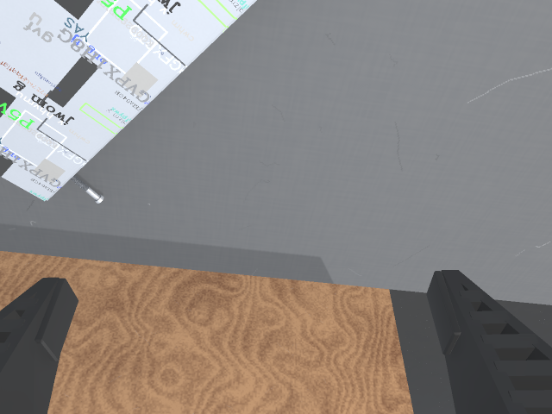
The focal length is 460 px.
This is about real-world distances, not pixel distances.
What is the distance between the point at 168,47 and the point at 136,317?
0.520 metres

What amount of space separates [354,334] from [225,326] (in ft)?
0.595

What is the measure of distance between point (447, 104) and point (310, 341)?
49.2 centimetres

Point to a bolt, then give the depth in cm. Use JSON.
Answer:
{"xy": [88, 190], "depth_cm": 23.2}

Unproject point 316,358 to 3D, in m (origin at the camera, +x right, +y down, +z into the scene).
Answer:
(0.054, 0.202, 0.619)

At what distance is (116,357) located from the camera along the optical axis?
1.892 feet

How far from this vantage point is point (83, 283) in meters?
0.642

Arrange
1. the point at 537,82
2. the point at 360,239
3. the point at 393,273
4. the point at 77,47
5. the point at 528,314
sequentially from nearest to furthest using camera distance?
the point at 77,47 < the point at 537,82 < the point at 360,239 < the point at 393,273 < the point at 528,314

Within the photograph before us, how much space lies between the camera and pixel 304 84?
0.193m

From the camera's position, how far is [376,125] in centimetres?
20.7

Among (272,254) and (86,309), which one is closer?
(272,254)

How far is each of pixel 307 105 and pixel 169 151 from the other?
6.9 centimetres

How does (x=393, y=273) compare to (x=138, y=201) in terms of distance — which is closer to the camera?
(x=138, y=201)

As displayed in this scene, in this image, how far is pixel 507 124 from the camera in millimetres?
207

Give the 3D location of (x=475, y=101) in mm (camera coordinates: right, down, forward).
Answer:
(86, -45, 198)

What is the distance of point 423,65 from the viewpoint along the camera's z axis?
0.612 feet

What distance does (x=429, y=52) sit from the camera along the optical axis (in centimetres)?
18.2

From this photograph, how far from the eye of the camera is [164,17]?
15.6cm
